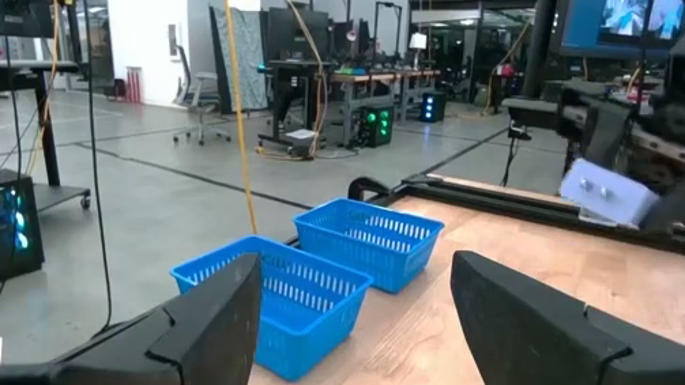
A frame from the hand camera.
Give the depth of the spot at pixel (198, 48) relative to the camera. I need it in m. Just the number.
5.823
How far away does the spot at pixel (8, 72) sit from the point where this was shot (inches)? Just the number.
85.1
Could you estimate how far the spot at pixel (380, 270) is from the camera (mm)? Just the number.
473
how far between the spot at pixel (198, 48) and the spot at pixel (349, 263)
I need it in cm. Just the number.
603.3
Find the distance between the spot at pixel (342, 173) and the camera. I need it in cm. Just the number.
414.2
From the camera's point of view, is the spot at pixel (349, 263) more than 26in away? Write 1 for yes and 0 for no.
0
